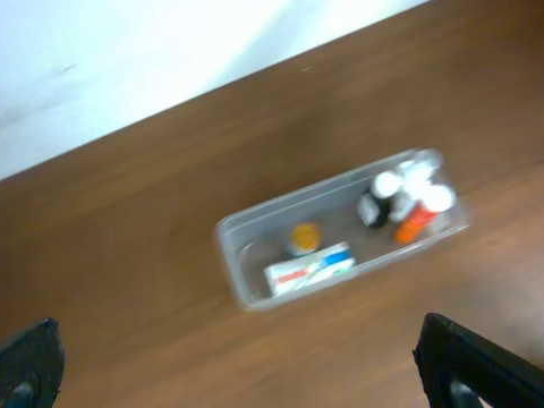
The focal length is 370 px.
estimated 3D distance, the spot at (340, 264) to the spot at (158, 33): 46.4 cm
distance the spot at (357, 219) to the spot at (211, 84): 38.8 cm
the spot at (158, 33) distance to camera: 58.4 cm
